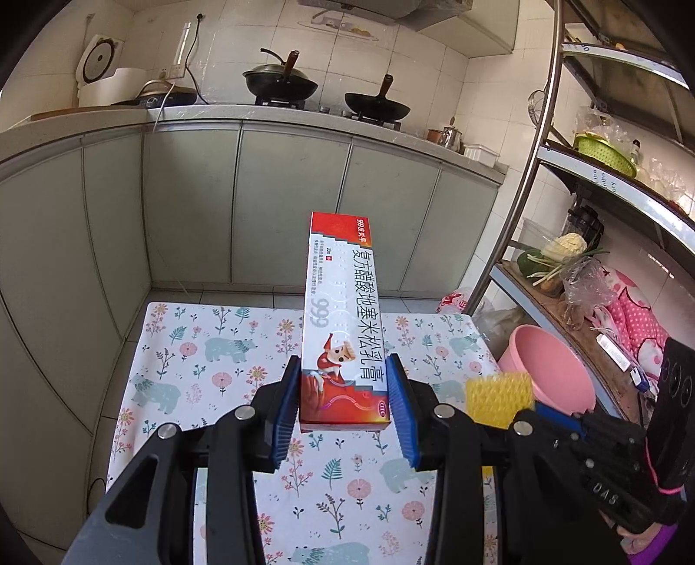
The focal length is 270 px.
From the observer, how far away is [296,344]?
0.34 meters

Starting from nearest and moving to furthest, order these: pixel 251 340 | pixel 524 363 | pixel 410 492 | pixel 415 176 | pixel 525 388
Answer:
pixel 525 388 → pixel 410 492 → pixel 251 340 → pixel 524 363 → pixel 415 176

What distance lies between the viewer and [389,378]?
0.361ft

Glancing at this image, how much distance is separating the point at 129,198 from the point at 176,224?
235mm

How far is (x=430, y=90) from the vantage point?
47.47 inches

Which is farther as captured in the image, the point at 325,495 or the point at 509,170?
the point at 509,170

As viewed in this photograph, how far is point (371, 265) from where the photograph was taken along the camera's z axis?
15.5 cm

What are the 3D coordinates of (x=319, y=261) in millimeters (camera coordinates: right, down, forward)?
(-14, -20, 151)

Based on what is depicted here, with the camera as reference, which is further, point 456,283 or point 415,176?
point 456,283

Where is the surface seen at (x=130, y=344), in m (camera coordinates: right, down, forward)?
(-0.764, 0.175, 0.715)

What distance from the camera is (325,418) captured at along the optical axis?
3.92 inches

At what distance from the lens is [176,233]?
0.87 m

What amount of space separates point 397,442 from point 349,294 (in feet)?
0.65

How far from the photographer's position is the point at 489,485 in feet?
0.69

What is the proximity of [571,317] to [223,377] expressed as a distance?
0.72 m

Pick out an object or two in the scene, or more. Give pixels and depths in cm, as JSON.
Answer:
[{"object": "red-and-white box", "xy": [342, 321], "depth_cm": 13.0}, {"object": "tabletop", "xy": [208, 347], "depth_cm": 29.2}]

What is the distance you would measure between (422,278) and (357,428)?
127.8 cm

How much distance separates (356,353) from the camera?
0.393 ft
